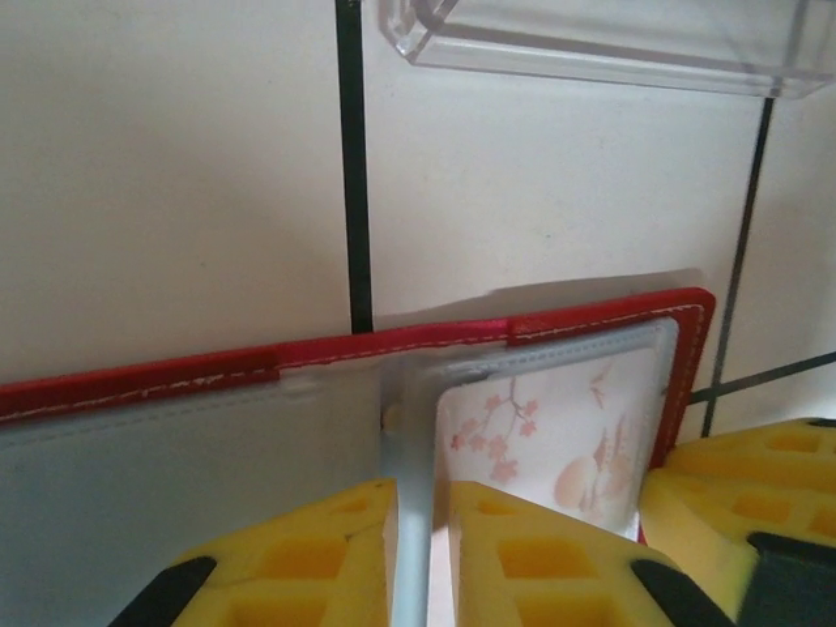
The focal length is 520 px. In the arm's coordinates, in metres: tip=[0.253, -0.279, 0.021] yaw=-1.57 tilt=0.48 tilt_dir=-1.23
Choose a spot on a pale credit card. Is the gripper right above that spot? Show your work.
Pale credit card: pixel (562, 431)
Spot straight below the gripper: (419, 500)
Offset right in the picture ≈ 0.031 m
Offset up in the picture ≈ 0.007 m
Picture right, in the arm's axes = (cos(yaw), sin(yaw)) = (cos(-1.57), sin(-1.57)) = (0.001, -1.000)
Picture up, in the arm's axes = (-sin(yaw), cos(yaw)) = (1.000, 0.001)
Move = offset right × picture right + offset up × picture up = 0.031 × (0.001, -1.000) + 0.007 × (1.000, 0.001) = (0.007, -0.031) m
Goal = tip + move = (0.253, -0.279) + (0.007, -0.031) = (0.260, -0.310) m
Length of the move = √(0.007² + (-0.031)²) = 0.032 m
Lined up (within 0.02 m)? 0.032 ≥ 0.02, so no
